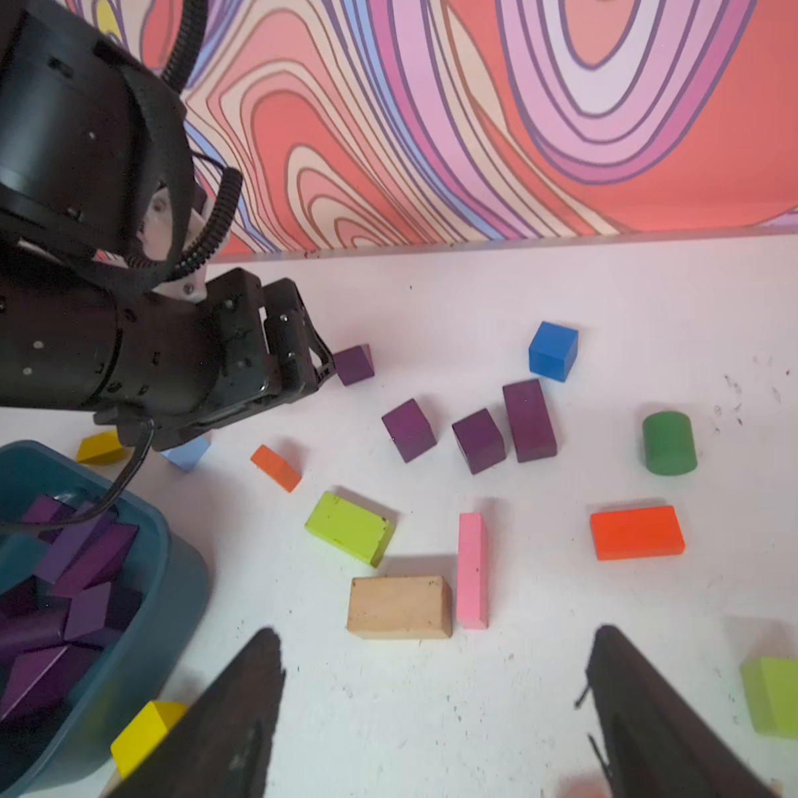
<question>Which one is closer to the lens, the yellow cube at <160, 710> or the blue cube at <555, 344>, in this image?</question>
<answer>yellow cube</answer>
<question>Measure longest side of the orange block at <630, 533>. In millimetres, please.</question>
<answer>52</answer>
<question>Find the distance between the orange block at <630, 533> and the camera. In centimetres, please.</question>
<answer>28.2</answer>
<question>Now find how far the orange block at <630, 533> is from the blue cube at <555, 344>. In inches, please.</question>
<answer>5.6</answer>
